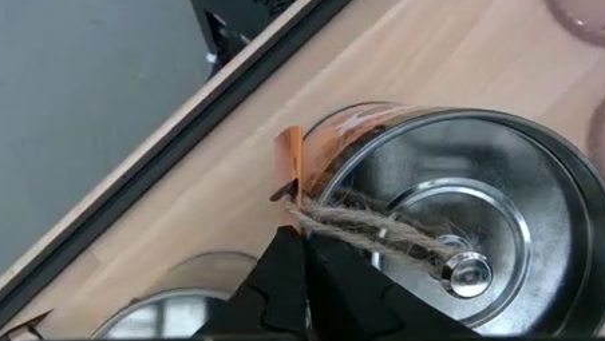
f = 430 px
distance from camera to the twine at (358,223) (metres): 0.122
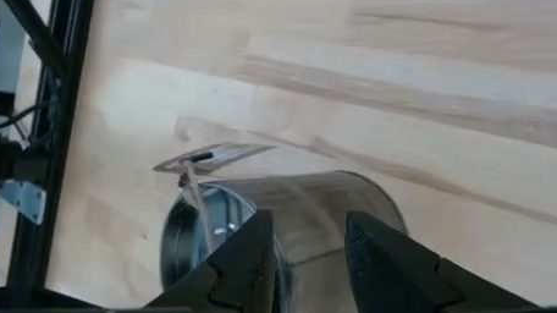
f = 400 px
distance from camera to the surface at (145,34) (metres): 0.470
